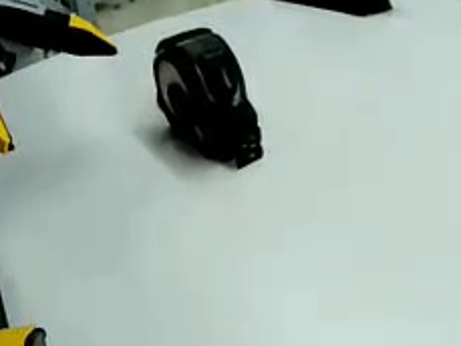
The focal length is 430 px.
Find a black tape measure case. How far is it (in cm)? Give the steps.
Pixel: (202, 101)
Opposite edges: (180, 35), (226, 162)
Size in the image = √((226 − 180)² + (162 − 35)²) = 135 px
Physical size ≈ 9.8 cm
Depth = focal length × physical size ÷ size in the image = 430 × 9.8 ÷ 135 = 31.2 cm
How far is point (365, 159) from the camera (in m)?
0.303
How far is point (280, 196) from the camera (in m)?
0.274
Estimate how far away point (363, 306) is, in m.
0.195
